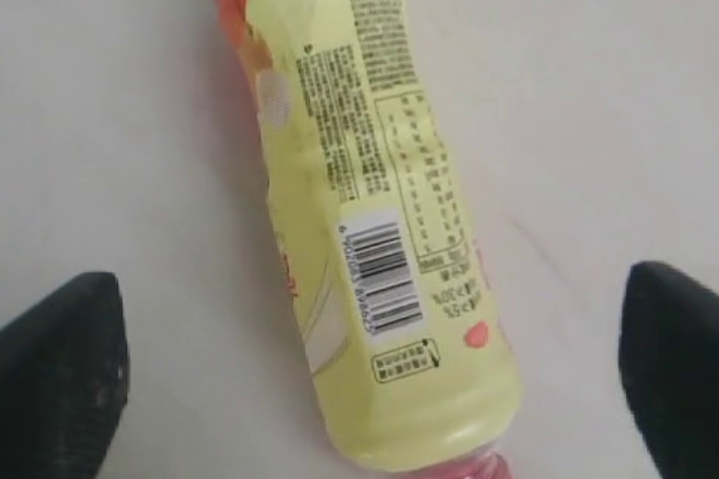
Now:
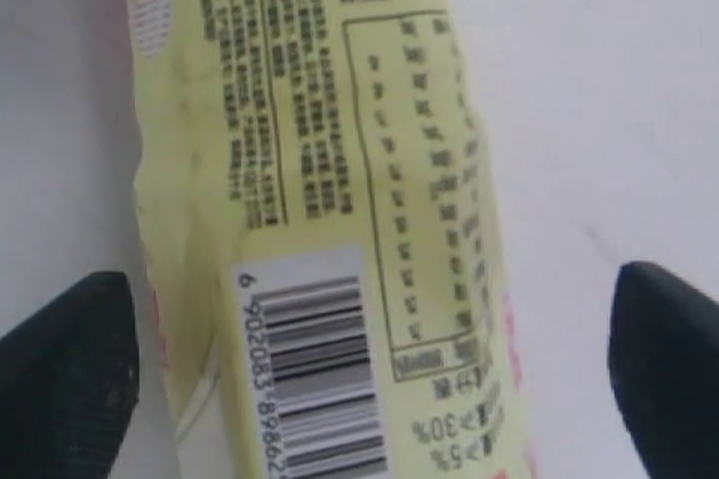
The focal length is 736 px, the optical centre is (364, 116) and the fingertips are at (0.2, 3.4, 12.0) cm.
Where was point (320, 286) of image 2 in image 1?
[378, 228]
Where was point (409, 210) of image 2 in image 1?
[417, 186]
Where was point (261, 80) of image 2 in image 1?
[338, 132]
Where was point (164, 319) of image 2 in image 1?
[292, 268]
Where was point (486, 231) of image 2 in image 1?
[457, 201]
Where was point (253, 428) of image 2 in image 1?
[354, 302]
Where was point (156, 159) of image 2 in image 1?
[286, 179]
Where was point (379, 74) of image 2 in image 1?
[394, 123]
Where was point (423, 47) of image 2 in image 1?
[412, 108]
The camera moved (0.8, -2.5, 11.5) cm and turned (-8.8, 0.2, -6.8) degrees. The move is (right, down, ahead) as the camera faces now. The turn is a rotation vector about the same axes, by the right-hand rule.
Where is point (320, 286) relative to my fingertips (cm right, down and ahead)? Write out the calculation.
In image 1: (378, 228)
Lens distortion: small
Without the rotation = (378, 228) rotated by (8.8, -0.2, 6.8) degrees = (369, 115)
Shift in y = 115 - 286 = -171 px
Pixels from centre = 115 - 116 = -1 px
Depth = (focal length * move down - pixels from centre * move ahead) / shift = (736 * (-2.5) - (-1) * 11.5) / (-171) = (-1840 - (-11.5)) / (-171) = -1828.5 / (-171) = 10.7 cm
Right of the camera = (x - centre x) * depth / focal length = (320 - 364) * 10.7 / 736 = -0.6 cm
Down from the camera = (y - centre y) * depth / focal length = (286 - 116) * 10.7 / 736 = 2.5 cm
Offset = (right, down, depth) - fingertips = (-0.6, 2.5, 10.7) - (0.2, 3.4, 12.0) = (-0.8, -0.9, -1.3) cm
Between the fingers? maybe
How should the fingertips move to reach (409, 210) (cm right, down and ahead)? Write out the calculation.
In image 1: (417, 186)
Lens distortion: small
Without the rotation = (417, 186) rotated by (8.8, -0.2, 6.8) degrees = (412, 79)
Shift in y = 79 - 210 = -131 px
Pixels from centre = 79 - 116 = -37 px
Depth = (focal length * move down - pixels from centre * move ahead) / shift = (736 * (-2.5) - (-37) * 11.5) / (-131) = (-1840 - (-425.5)) / (-131) = -1414.5 / (-131) = 10.8 cm
Right of the camera = (x - centre x) * depth / focal length = (409 - 364) * 10.8 / 736 = 0.7 cm
Down from the camera = (y - centre y) * depth / focal length = (210 - 116) * 10.8 / 736 = 1.4 cm
Offset = (right, down, depth) - fingertips = (0.7, 1.4, 10.8) - (0.2, 3.4, 12.0) = (0.5, -2.0, -1.2) cm
Between the fingers? no
